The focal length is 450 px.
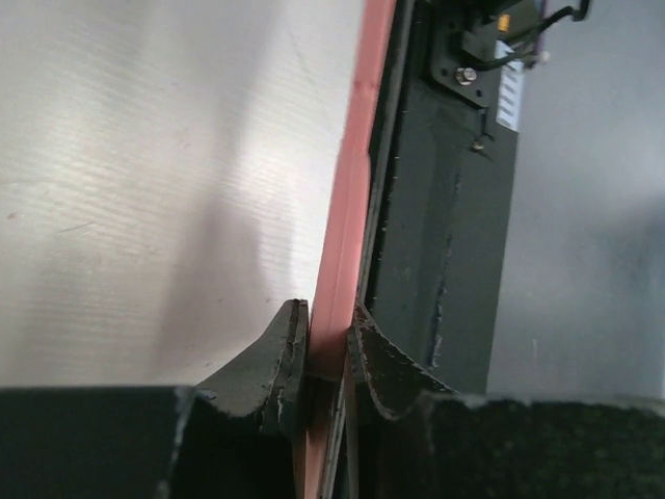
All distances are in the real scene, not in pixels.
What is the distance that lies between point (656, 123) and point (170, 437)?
68.4 centimetres

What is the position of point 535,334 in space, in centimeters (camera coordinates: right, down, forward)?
(18.5, 7.7, 40.7)

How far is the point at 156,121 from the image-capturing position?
0.236 m

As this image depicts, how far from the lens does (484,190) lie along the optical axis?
37.5 cm

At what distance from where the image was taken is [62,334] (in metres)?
0.209

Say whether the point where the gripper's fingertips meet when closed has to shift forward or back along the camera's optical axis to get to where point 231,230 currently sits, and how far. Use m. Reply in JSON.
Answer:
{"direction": "forward", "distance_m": 0.107}

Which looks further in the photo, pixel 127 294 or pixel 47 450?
pixel 127 294

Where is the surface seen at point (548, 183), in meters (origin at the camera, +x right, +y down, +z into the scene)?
(0.203, -0.062, 0.424)

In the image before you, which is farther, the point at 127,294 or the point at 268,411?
the point at 127,294

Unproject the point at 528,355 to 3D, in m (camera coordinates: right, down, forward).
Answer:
(0.175, 0.094, 0.400)

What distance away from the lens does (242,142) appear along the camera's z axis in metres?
0.262

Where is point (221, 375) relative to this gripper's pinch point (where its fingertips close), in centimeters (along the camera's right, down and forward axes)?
(-1.9, 0.4, -6.4)

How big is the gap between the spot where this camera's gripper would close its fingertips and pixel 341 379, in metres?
0.040

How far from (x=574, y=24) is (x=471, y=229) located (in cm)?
27.0

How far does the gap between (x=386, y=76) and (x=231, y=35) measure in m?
0.120

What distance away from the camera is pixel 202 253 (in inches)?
9.70

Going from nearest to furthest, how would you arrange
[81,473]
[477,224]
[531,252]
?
[81,473]
[477,224]
[531,252]

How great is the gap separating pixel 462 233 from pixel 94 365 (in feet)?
0.887

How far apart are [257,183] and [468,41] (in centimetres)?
21.4

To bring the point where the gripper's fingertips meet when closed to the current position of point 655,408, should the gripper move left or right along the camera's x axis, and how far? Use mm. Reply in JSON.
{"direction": "right", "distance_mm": 26}

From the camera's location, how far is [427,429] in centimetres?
3.7

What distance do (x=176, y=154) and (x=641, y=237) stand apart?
0.530m

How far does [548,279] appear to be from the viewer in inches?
16.52

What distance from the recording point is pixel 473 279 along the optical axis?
363 millimetres

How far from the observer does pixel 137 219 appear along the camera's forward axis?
9.01 inches

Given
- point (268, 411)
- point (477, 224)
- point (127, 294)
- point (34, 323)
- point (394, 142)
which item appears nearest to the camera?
point (268, 411)

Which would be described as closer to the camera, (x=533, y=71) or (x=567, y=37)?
(x=533, y=71)
